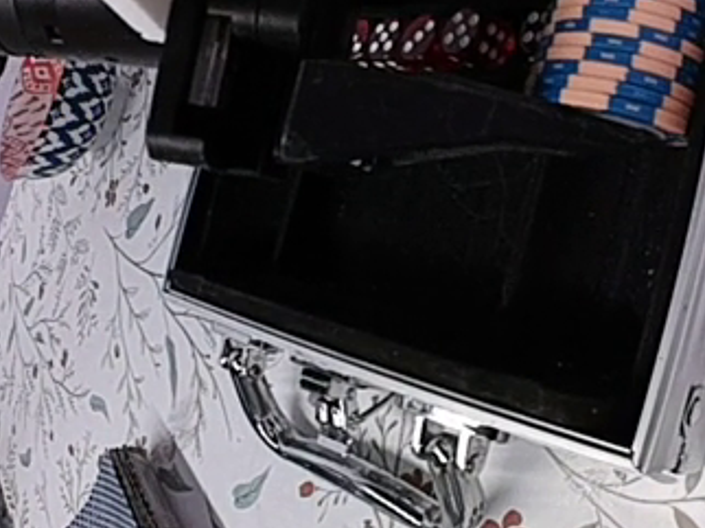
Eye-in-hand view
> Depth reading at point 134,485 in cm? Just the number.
30.1
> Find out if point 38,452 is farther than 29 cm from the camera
yep
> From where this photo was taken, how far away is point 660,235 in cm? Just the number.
16.4
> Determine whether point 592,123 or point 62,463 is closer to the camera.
point 592,123
